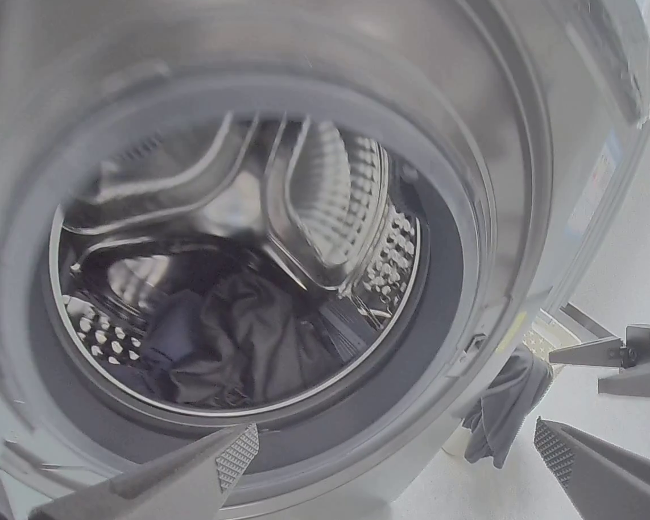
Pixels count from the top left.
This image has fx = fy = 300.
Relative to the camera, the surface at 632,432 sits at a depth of 70 cm.
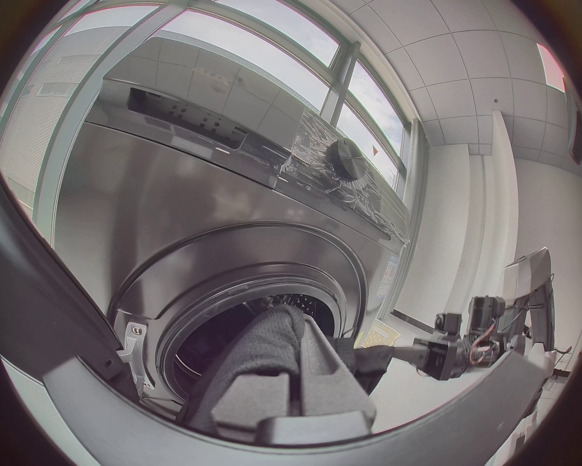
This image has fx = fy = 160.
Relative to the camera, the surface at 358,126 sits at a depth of 126 cm.
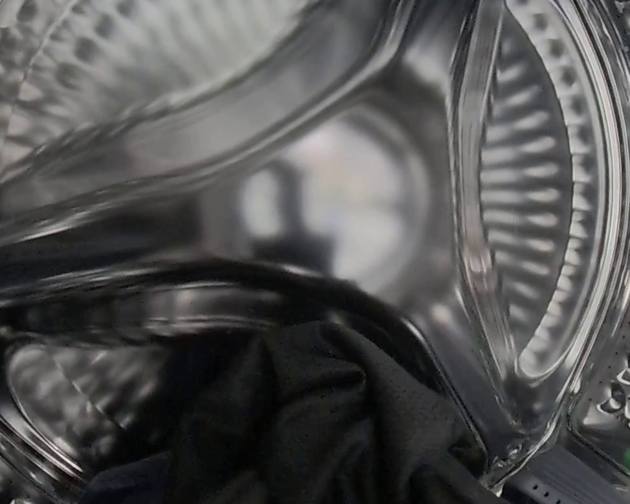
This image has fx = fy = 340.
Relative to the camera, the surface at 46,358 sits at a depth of 15 cm.
